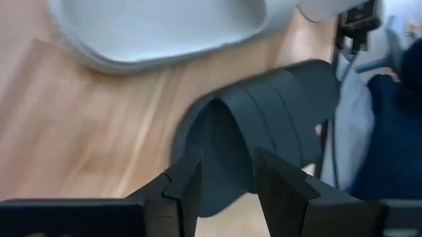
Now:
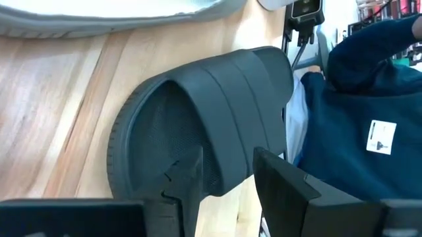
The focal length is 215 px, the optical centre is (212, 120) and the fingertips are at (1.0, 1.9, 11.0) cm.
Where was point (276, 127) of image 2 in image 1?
[311, 138]
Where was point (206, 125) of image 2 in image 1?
[244, 135]
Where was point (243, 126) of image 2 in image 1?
[279, 136]
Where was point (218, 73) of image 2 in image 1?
[255, 91]
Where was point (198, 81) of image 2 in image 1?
[238, 99]
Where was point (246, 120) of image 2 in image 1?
[282, 131]
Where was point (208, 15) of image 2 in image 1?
[251, 40]
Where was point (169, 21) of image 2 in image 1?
[217, 50]
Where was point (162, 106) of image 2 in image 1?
[211, 120]
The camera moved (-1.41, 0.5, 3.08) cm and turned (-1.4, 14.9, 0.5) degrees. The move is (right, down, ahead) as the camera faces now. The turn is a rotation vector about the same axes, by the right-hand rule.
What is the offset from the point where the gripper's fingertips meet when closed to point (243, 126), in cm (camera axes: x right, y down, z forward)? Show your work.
In image 1: (279, 136)
Lens distortion: small
Without the rotation = (279, 136) rotated by (1.4, -14.9, -0.5) degrees = (221, 130)
Disparity in x = 221 - 243 = -22 px
Pixels from centre = 221 - 212 = 9 px
Depth = (focal length * move right - pixels from centre * move ahead) / disparity = (215 * (-1.41) - 9 * 3.08) / (-22) = (-303.15 - 27.72) / (-22) = -330.87 / (-22) = 15.0 cm
Right of the camera = (x - centre x) * depth / focal length = (243 - 212) * 15.0 / 215 = 2.2 cm
Down from the camera = (y - centre y) * depth / focal length = (126 - 120) * 15.0 / 215 = 0.4 cm
Offset = (right, down, depth) - fingertips = (2.2, 0.4, 15.0) - (1.0, 1.9, 11.0) = (1.2, -1.5, 4.0) cm
Between the fingers? no
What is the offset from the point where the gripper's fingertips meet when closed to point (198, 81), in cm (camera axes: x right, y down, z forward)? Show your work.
In image 1: (238, 99)
Lens distortion: small
Without the rotation = (238, 99) rotated by (1.4, -14.9, -0.5) degrees = (182, 94)
Disparity in x = 182 - 198 = -16 px
Pixels from centre = 182 - 212 = -30 px
Depth = (focal length * move right - pixels from centre * move ahead) / disparity = (215 * (-1.41) - (-30) * 3.08) / (-16) = (-303.15 - (-92.4)) / (-16) = -210.75 / (-16) = 13.2 cm
Right of the camera = (x - centre x) * depth / focal length = (198 - 212) * 13.2 / 215 = -0.9 cm
Down from the camera = (y - centre y) * depth / focal length = (81 - 120) * 13.2 / 215 = -2.4 cm
Offset = (right, down, depth) - fingertips = (-0.9, -2.4, 13.2) - (1.0, 1.9, 11.0) = (-1.9, -4.3, 2.2) cm
Between the fingers? no
